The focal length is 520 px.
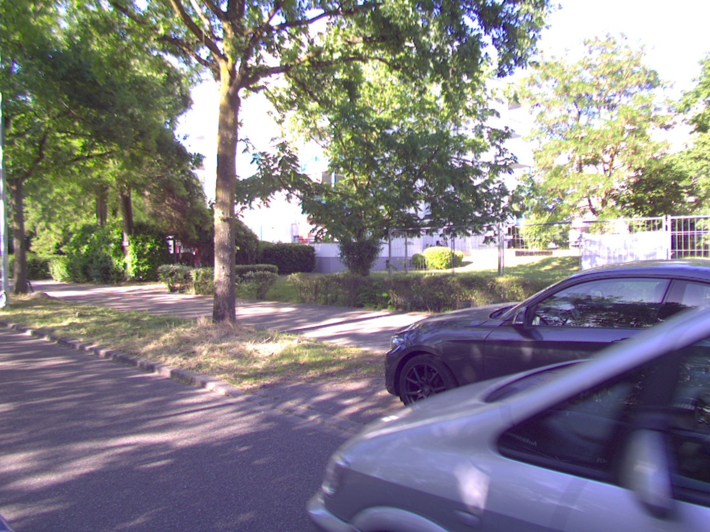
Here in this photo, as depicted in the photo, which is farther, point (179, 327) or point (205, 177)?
point (205, 177)

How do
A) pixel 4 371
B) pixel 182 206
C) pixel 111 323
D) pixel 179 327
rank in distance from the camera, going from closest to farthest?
pixel 4 371 → pixel 179 327 → pixel 111 323 → pixel 182 206

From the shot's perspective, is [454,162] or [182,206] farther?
[182,206]

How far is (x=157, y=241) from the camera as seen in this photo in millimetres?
25665

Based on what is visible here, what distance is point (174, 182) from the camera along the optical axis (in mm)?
23798

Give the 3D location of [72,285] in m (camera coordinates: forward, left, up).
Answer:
(28.62, 14.86, -0.99)

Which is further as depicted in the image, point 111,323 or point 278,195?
point 278,195

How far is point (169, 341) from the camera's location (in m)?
8.83

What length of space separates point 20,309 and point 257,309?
7.28m

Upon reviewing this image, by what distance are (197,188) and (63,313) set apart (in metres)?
12.1

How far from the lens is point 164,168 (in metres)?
25.0

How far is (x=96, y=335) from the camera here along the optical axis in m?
11.0

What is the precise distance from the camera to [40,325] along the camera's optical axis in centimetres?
1217

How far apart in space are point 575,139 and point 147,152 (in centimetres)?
2230

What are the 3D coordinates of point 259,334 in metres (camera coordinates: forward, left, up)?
(9.08, 1.62, -1.14)

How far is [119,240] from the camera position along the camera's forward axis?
83.7 feet

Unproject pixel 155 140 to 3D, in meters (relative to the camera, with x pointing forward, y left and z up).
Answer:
(18.22, 6.78, 4.19)

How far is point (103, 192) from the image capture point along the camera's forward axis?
2814cm

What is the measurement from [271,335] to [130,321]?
5.37m

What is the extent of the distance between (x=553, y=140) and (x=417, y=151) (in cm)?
1538

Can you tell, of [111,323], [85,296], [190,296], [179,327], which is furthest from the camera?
[85,296]

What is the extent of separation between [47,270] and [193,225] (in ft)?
48.2

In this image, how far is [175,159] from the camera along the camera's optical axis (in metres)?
25.2
